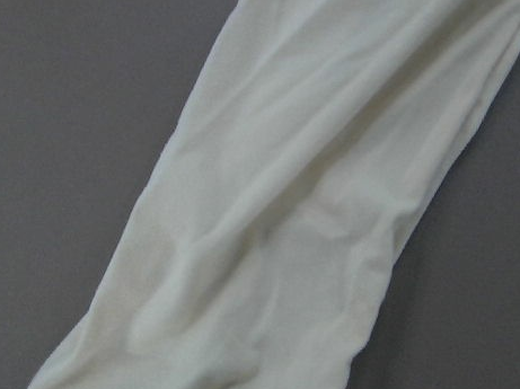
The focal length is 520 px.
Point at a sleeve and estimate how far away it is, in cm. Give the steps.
Location: (359, 61)
Opposite edges: (169, 139), (396, 258)
Size in pixels = √((396 - 169)² + (258 - 139)²) = 256 px
Real size ≈ 8.6 cm
Depth = focal length · real size / size in pixels = 520 · 8.6 / 256 = 17.5 cm
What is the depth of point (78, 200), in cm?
18.1
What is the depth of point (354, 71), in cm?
18.0
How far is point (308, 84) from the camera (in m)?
0.182
